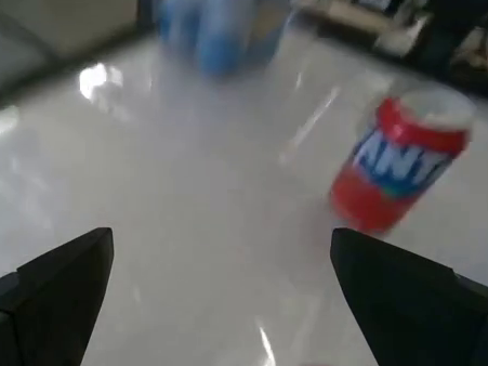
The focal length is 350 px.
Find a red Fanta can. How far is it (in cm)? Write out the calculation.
Position in the image: (414, 139)
Endpoints: (371, 127), (432, 182)
Size in pixels = sqrt((432 - 371)^2 + (182 - 127)^2) = 82 px
True size ≈ 6.0 cm
Distance = focal length * true size / size in pixels = 350 * 6.0 / 82 = 25.6 cm
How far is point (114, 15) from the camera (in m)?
2.59
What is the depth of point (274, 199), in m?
0.33
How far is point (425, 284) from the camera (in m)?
0.07
